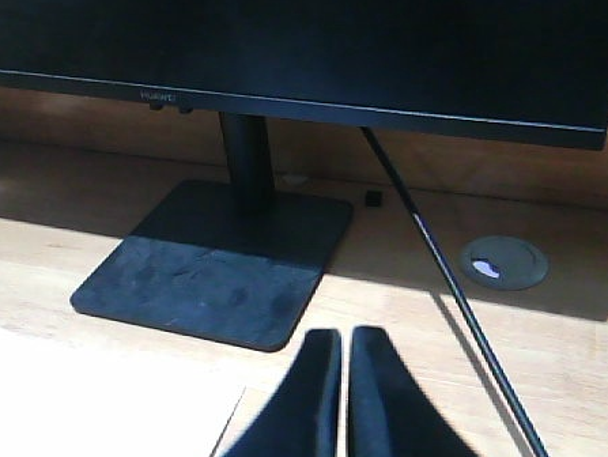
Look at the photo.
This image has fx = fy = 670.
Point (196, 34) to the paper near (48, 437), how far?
Roughly 26.0 cm.
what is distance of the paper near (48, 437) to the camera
Roughly 42.8 cm.
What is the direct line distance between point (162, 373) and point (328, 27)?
Roughly 25.1 cm.
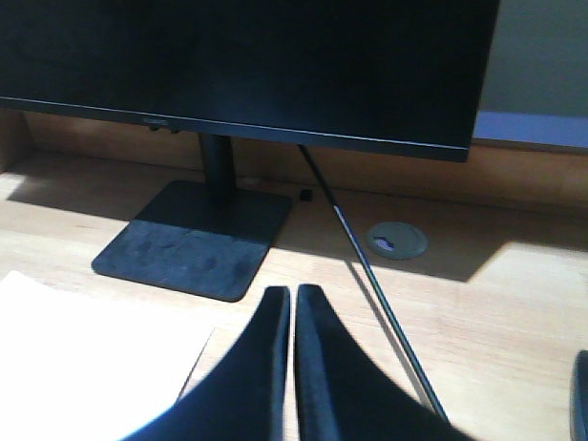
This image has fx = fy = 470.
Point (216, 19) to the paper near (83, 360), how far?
Roughly 30.7 cm.
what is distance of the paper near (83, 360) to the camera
Roughly 41.8 cm.
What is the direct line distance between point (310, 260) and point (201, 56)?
Roughly 23.9 cm.
